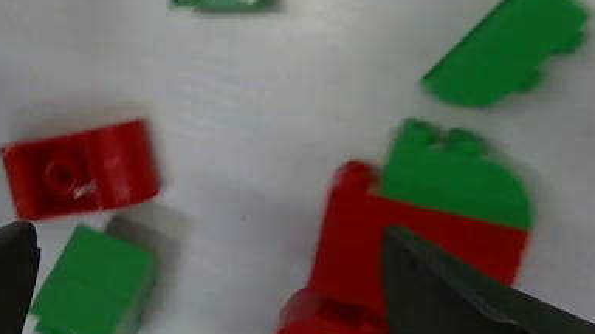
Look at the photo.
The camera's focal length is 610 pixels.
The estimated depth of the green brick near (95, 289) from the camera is 222 millimetres.
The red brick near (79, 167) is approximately 31 millimetres in width.
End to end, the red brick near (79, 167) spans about 59 millimetres.
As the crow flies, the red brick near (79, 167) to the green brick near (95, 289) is 47 millimetres.
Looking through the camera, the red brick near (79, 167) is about 233 millimetres away.
